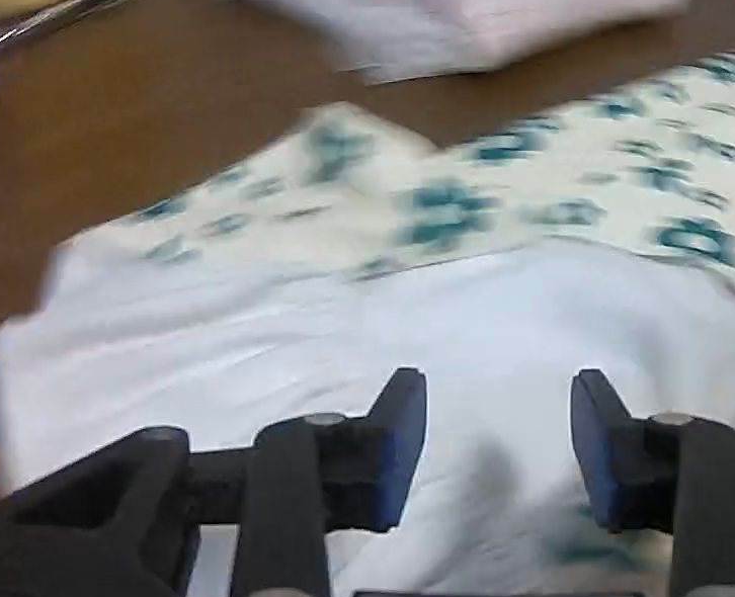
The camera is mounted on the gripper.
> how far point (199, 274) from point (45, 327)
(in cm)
6.0 centimeters.
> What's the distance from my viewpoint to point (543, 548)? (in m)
0.196 meters.
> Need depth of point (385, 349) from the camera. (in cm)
25.0 centimeters.
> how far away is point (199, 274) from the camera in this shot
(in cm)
26.5 centimeters.
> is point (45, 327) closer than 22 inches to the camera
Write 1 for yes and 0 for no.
1
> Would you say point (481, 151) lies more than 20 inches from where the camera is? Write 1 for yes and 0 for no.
0
